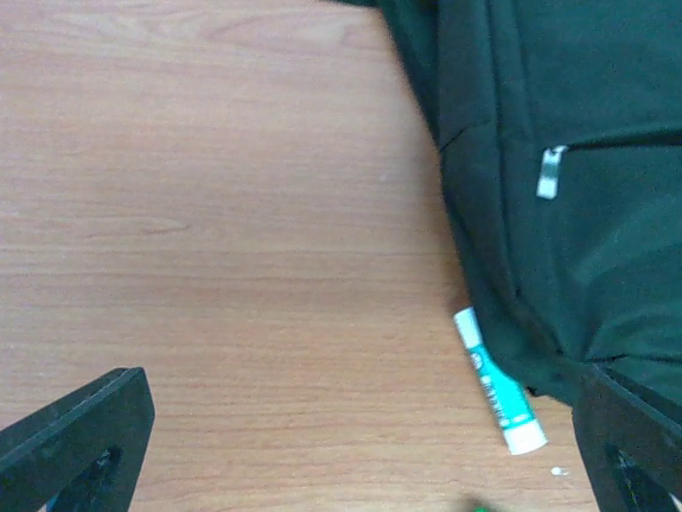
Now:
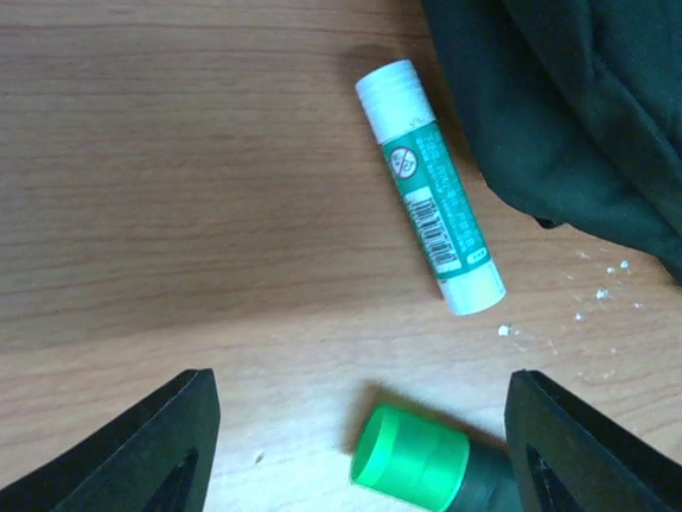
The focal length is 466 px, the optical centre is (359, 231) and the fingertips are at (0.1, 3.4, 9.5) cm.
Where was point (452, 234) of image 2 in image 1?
[504, 403]
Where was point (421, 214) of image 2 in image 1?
[487, 390]
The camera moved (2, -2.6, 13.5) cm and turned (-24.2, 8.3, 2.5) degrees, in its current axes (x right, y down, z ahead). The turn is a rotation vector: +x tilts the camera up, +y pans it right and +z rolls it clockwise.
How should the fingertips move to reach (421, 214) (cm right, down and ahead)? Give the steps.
In image 1: (487, 390)
Lens distortion: too large to triangulate
Depth by eye ~ 14.9 cm
Right of the camera = (x - centre x) * depth / focal length = (421 - 359) * 14.9 / 466 = 2.0 cm
Down from the camera = (y - centre y) * depth / focal length = (214 - 231) * 14.9 / 466 = -0.5 cm
Offset = (right, down, depth) - fingertips = (2.0, -0.5, 14.9) - (0.1, 3.4, 9.5) = (1.9, -3.9, 5.4) cm
Between the fingers? no
